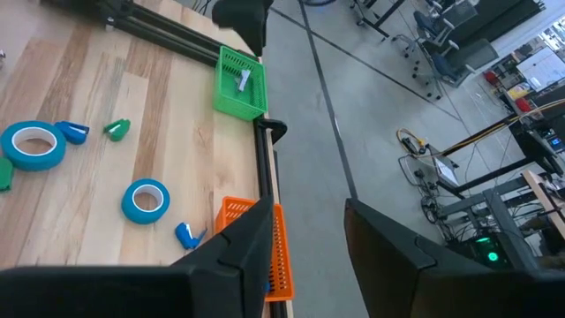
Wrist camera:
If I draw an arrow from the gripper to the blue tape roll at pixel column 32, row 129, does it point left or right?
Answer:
left
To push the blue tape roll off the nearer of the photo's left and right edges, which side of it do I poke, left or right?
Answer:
right
